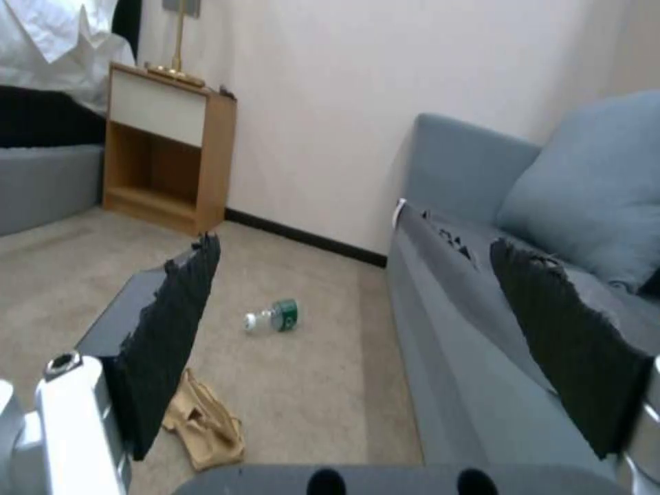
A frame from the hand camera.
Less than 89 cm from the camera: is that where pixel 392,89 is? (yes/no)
No

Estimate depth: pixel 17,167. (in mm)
968 mm

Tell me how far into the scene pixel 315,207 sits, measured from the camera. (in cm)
163.1 cm

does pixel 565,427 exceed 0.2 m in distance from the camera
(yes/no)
Yes

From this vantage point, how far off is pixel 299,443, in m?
0.626 m

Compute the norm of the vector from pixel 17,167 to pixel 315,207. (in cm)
106.9 cm

